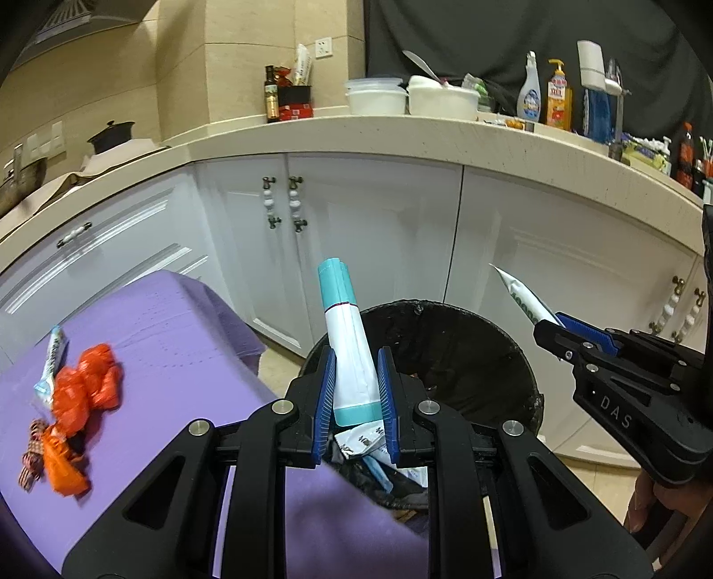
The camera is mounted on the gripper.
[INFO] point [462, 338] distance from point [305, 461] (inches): 13.6
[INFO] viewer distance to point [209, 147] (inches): 22.2
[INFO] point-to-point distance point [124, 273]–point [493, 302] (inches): 35.2
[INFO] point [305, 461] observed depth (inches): 2.5
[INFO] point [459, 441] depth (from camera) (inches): 2.5
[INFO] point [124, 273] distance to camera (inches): 22.0
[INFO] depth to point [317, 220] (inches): 21.3
